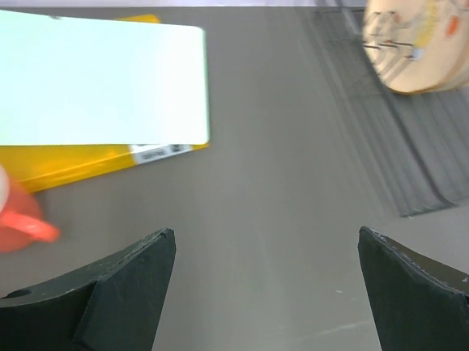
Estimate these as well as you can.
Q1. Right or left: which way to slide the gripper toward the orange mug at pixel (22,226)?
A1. Left, as far as I can tell.

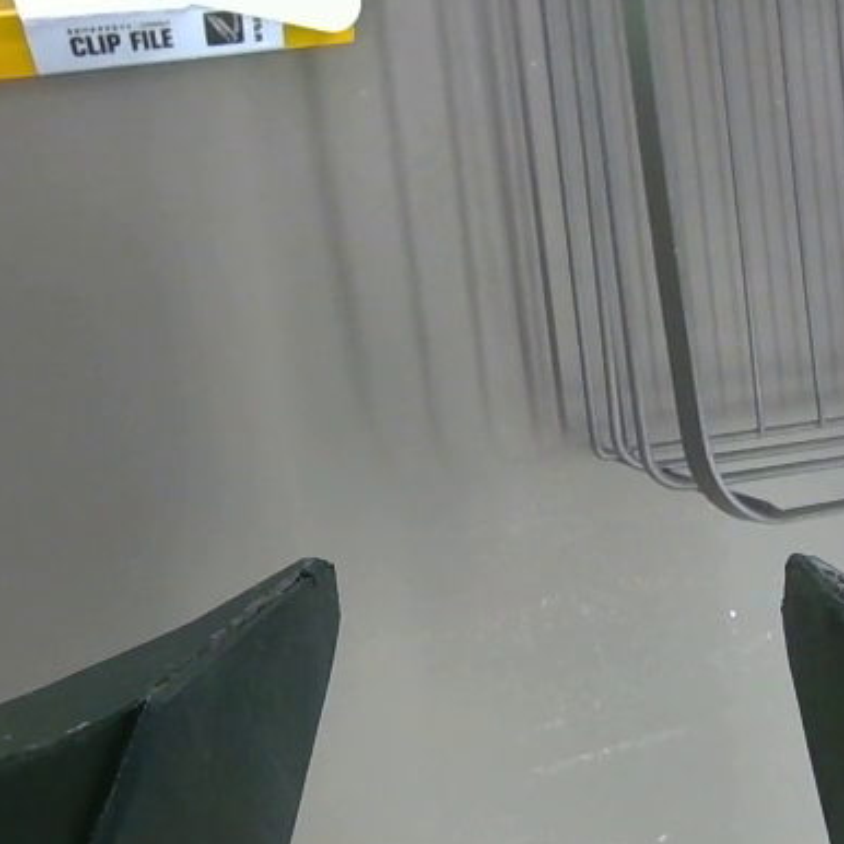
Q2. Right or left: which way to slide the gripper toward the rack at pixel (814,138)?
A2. Right, as far as I can tell.

